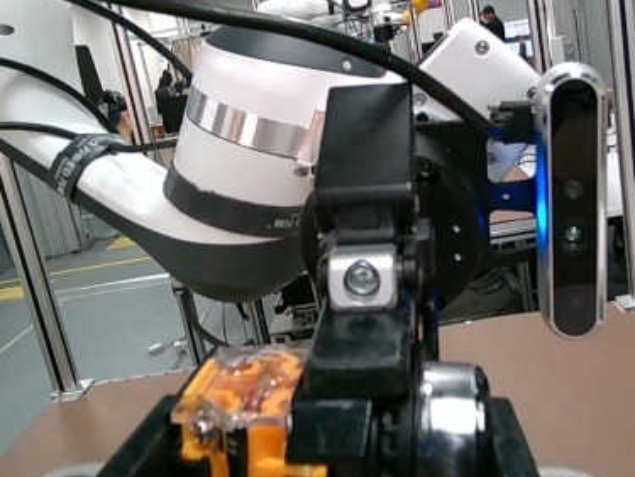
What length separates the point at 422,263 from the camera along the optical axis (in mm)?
177

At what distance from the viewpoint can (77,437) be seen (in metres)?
1.21

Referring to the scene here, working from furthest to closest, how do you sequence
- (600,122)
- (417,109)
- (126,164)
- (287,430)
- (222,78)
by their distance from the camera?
(126,164)
(222,78)
(417,109)
(600,122)
(287,430)

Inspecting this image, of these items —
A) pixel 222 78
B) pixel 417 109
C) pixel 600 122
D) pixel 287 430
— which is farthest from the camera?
pixel 222 78

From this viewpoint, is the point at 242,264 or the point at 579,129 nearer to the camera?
the point at 579,129

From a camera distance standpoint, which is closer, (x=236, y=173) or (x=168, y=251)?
(x=236, y=173)

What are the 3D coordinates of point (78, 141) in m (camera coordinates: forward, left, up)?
(0.381, 0.134, 0.056)

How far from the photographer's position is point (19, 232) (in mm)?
1262

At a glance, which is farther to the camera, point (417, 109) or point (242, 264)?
point (242, 264)

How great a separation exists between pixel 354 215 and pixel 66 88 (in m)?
0.31

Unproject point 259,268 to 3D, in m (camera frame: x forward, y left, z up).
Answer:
(0.338, 0.028, -0.014)

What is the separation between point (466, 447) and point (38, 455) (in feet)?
3.92

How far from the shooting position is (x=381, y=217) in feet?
0.51

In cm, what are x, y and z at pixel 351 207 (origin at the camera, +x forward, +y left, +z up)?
(15.6, -0.8, 0.8)

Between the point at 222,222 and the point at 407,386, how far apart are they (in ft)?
0.66

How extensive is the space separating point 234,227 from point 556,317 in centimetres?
15.9

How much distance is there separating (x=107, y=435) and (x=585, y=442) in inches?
30.95

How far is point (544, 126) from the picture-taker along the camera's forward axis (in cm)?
20.7

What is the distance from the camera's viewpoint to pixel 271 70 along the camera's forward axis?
28.4 cm

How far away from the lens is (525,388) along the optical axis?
40.98 inches

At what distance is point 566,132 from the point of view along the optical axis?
206 millimetres

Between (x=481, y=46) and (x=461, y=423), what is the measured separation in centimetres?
17.8

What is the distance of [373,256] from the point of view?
0.15 meters
